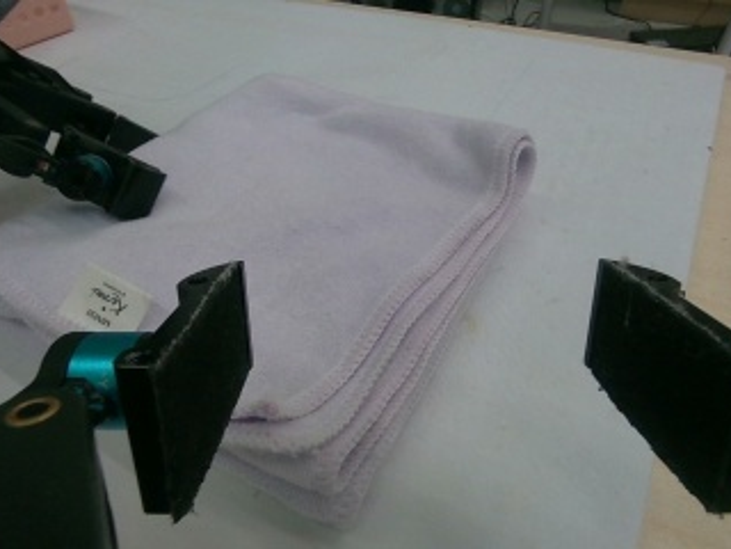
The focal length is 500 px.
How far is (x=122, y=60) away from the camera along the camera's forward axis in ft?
1.353

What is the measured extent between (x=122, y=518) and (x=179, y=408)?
10.5 centimetres

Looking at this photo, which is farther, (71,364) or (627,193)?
(627,193)

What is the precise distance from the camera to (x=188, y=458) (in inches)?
2.93

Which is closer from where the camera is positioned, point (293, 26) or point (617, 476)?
point (617, 476)

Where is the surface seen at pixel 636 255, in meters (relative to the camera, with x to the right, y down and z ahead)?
(0.121, -0.009, 0.220)

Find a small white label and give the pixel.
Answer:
(106, 300)

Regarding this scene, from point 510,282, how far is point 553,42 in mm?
280

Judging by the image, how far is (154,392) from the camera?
0.219 ft

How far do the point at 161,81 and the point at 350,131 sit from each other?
205 mm

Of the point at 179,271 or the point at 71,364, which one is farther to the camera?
the point at 179,271

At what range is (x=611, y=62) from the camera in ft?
1.199

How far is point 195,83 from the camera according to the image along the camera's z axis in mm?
371

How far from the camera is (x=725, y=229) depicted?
0.844 feet

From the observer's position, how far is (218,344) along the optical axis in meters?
0.087

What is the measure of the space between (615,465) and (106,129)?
274 mm

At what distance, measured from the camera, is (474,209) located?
21.5 centimetres

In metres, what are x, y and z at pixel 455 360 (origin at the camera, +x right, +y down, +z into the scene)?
(0.034, 0.032, 0.184)
